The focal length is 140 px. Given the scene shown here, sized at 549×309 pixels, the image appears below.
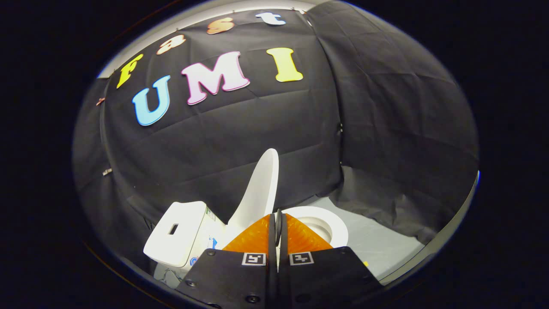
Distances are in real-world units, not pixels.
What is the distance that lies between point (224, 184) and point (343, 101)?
3.146 ft

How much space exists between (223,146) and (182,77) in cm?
57.1

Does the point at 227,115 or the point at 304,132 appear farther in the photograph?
the point at 304,132

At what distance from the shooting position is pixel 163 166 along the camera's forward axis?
2.197 ft

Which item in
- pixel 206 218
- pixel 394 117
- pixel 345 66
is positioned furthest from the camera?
pixel 345 66

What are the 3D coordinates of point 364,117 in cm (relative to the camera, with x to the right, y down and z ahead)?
(51.7, -29.4, 68.7)

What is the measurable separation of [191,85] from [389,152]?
3.963ft

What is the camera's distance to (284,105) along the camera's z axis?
71.6 centimetres

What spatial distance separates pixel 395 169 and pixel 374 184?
217mm

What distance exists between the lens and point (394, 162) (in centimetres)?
61.1

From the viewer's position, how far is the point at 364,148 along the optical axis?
77.1cm

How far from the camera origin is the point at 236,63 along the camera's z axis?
0.577 metres

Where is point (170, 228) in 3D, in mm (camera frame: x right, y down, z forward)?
(-363, 264, 313)

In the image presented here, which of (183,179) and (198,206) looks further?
(183,179)

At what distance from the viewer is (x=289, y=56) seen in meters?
0.612

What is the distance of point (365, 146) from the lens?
0.764m

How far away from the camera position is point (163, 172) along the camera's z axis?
67.9 cm

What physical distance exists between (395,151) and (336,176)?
1.777 feet

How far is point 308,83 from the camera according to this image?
0.697m

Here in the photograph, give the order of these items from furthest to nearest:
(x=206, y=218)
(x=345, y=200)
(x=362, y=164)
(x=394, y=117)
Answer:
(x=345, y=200), (x=362, y=164), (x=394, y=117), (x=206, y=218)

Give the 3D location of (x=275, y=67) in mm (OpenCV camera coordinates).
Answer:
(-13, -601, 625)

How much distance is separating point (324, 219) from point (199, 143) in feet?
2.418

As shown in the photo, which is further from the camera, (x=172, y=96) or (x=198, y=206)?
(x=172, y=96)
